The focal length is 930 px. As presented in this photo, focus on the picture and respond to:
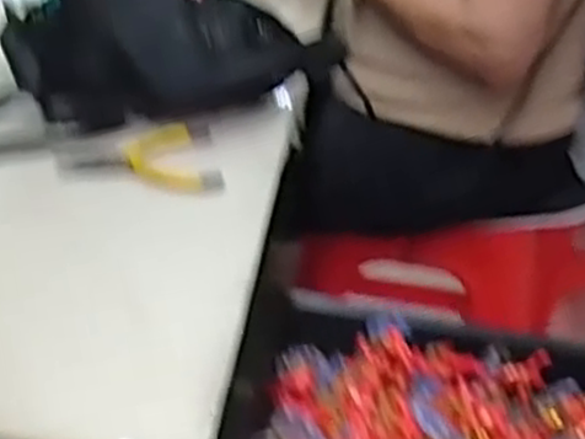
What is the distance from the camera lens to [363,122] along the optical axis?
3.690 feet

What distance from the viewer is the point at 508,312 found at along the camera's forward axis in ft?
4.296

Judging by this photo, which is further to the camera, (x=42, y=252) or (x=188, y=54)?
(x=188, y=54)

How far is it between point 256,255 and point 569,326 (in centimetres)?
123.6

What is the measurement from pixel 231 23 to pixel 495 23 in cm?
33.4

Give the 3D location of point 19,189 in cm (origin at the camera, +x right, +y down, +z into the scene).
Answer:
(-20.2, -2.2, 67.1)

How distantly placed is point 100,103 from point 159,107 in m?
0.050

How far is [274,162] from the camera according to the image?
0.727m

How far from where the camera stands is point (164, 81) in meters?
0.786

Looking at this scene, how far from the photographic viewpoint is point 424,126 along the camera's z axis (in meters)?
1.083

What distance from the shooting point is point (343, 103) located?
1122mm

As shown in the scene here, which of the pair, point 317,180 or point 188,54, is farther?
point 317,180

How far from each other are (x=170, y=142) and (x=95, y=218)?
11.7 centimetres

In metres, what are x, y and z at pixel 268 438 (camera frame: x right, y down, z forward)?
(-0.018, 0.169, 0.709)

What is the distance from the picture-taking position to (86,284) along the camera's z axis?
1.912 feet

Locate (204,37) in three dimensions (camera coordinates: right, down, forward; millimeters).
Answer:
(-75, -155, 795)

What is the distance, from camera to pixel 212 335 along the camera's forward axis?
545 millimetres

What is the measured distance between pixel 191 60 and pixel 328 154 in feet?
1.258

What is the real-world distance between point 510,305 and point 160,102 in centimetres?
70.8

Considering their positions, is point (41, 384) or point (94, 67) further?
point (94, 67)

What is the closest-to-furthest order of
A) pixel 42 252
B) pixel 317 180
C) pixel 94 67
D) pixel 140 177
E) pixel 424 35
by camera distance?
pixel 42 252
pixel 140 177
pixel 94 67
pixel 424 35
pixel 317 180

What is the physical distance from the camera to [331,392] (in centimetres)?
79.4

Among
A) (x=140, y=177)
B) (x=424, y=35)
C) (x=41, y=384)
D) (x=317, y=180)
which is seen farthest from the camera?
(x=317, y=180)
